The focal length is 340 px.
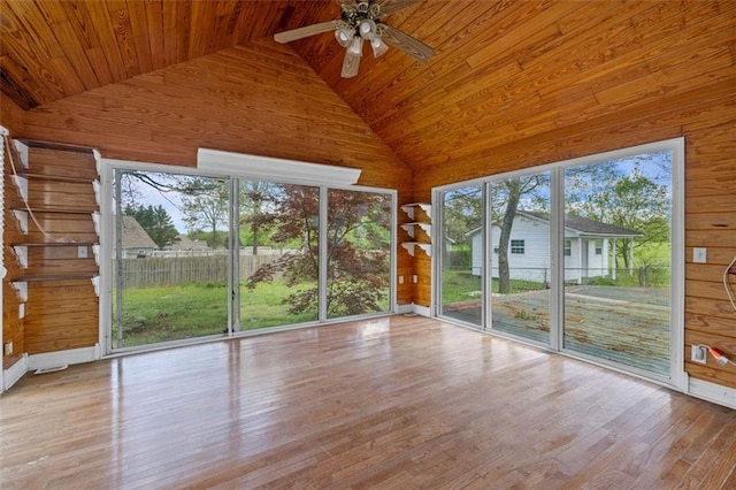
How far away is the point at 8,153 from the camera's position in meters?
2.93

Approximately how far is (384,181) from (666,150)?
11.3 ft

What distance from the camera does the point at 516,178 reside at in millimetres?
4262

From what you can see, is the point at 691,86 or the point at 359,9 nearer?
the point at 359,9

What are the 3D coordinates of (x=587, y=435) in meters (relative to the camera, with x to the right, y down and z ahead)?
(1.42, 1.24, 2.20)

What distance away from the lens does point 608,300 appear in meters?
3.43

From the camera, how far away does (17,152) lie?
309 cm

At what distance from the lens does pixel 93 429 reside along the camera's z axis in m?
2.25

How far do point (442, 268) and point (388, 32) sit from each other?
3764 millimetres

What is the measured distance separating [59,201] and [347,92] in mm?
3547

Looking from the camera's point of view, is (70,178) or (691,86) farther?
(70,178)

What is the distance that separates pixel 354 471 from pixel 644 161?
3.57 meters

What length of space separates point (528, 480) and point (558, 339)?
2351 millimetres

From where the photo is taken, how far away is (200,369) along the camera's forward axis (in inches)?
128

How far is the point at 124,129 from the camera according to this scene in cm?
362

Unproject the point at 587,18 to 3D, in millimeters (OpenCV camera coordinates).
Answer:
(1653, -1705, 2547)

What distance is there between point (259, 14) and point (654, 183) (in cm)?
433

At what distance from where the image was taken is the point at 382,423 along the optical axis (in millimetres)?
2342

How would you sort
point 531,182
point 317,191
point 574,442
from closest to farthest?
1. point 574,442
2. point 531,182
3. point 317,191

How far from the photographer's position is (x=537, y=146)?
154 inches

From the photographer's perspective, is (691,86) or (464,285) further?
(464,285)

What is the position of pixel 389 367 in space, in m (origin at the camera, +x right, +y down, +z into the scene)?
(0.21, 1.21, 3.33)

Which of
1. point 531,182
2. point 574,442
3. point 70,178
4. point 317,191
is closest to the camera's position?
point 574,442
